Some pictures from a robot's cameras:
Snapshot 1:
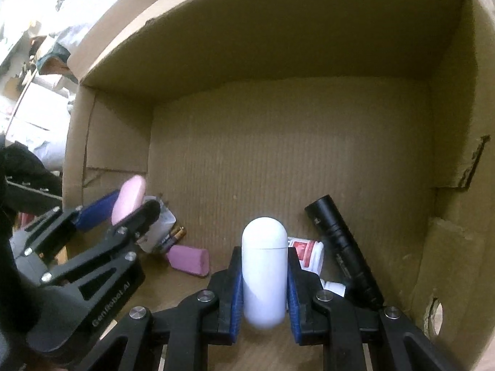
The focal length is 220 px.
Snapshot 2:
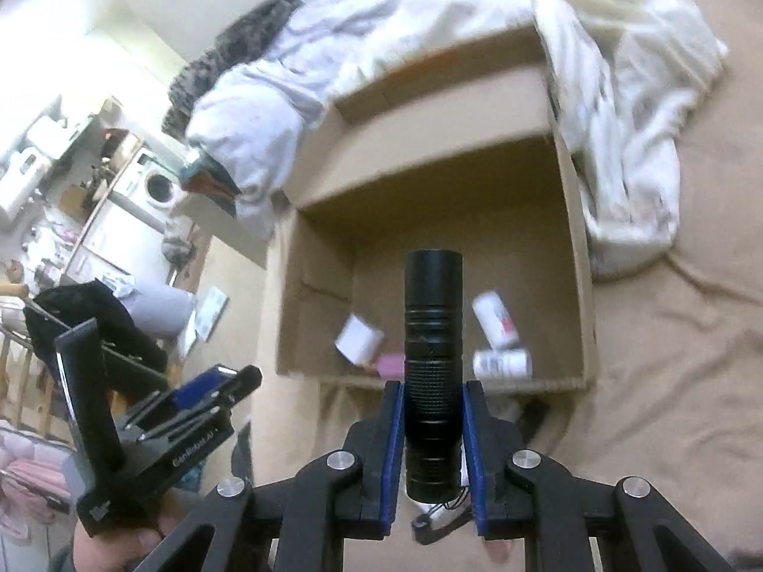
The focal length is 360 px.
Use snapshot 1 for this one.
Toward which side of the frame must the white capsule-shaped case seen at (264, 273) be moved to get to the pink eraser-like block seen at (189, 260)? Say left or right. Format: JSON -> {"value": "left"}
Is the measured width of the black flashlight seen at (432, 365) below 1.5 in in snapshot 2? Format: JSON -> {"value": true}
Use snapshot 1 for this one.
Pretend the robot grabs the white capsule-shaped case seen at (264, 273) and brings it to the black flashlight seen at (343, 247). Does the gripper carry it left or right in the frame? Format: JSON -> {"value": "right"}
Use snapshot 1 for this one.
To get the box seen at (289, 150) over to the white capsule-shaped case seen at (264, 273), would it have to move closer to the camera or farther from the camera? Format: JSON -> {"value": "closer"}
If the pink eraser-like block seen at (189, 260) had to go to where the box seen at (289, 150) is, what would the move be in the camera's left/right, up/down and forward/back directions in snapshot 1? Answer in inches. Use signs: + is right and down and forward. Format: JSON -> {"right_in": 3, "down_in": -4, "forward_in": -1}
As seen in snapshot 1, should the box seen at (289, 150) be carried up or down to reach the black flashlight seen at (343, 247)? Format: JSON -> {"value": "down"}
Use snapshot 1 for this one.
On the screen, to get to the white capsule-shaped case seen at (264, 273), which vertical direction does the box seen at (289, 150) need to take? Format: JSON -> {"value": "down"}
